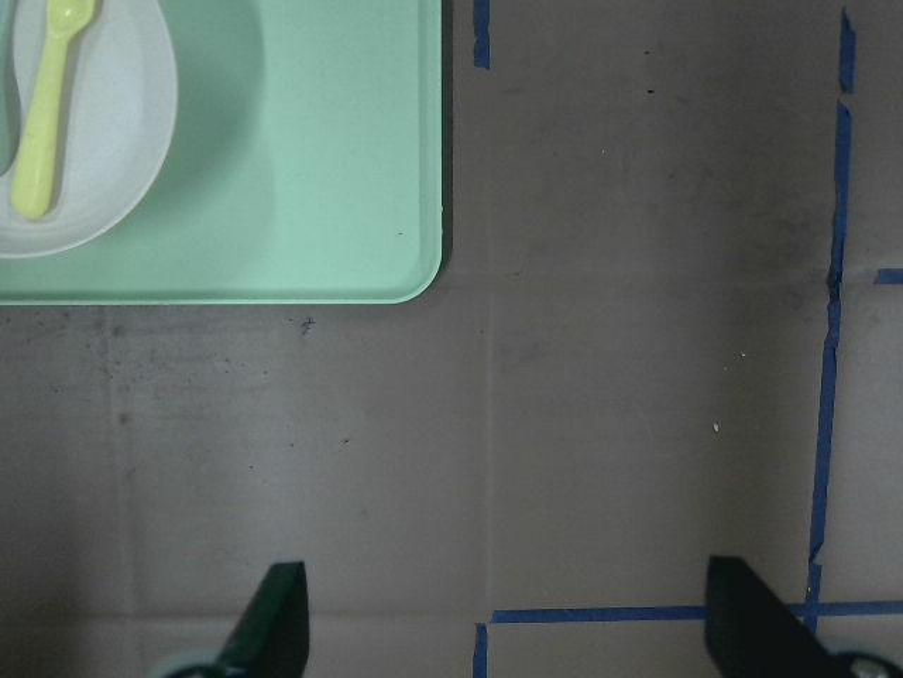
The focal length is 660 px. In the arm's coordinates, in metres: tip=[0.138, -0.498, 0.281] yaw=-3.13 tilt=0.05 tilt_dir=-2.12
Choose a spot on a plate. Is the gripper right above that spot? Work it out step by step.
Plate: pixel (120, 99)
Going straight down, the gripper lands at: (464, 402)
Gap right in the picture ≈ -0.212 m
Gap up in the picture ≈ 0.197 m
Picture right, in the arm's axes = (cos(yaw), sin(yaw)) = (cos(-3.13), sin(-3.13)) = (-1.000, -0.012)
Picture up, in the arm's axes = (-sin(yaw), cos(yaw)) = (0.012, -1.000)
Move = gap right × picture right + gap up × picture up = -0.212 × (-1.000, -0.012) + 0.197 × (0.012, -1.000) = (0.214, -0.194) m
New position = tip + move = (0.138, -0.498) + (0.214, -0.194) = (0.352, -0.692) m
Distance to move = √(0.214² + (-0.194)²) = 0.289 m
Lined up (within 0.02 m)? 0.289 ≥ 0.02, so no
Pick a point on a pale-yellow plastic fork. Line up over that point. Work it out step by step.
Pale-yellow plastic fork: pixel (58, 38)
Going straight down, the gripper lands at: (464, 402)
Gap right in the picture ≈ -0.245 m
Gap up in the picture ≈ 0.233 m
Picture right, in the arm's axes = (cos(yaw), sin(yaw)) = (cos(-3.13), sin(-3.13)) = (-1.000, -0.012)
Picture up, in the arm's axes = (-sin(yaw), cos(yaw)) = (0.012, -1.000)
Move = gap right × picture right + gap up × picture up = -0.245 × (-1.000, -0.012) + 0.233 × (0.012, -1.000) = (0.248, -0.230) m
New position = tip + move = (0.138, -0.498) + (0.248, -0.230) = (0.386, -0.728) m
Distance to move = √(0.248² + (-0.230)²) = 0.338 m
Lined up before moving (within 0.02 m)? 0.338 ≥ 0.02, so no
